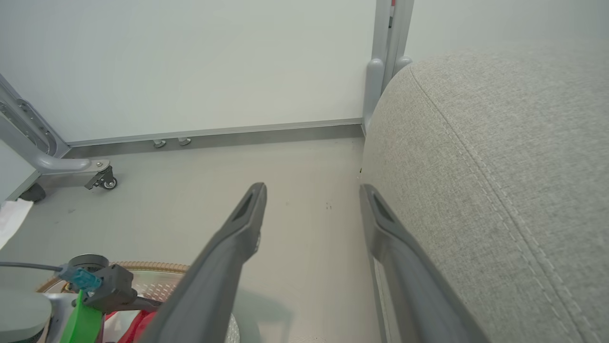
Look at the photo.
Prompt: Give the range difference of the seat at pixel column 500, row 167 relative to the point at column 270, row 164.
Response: -0.494 metres

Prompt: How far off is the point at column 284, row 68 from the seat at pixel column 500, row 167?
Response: 0.491 metres

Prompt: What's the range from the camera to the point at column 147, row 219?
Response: 0.543 metres

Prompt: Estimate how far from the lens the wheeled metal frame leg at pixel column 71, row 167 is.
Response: 0.586 metres

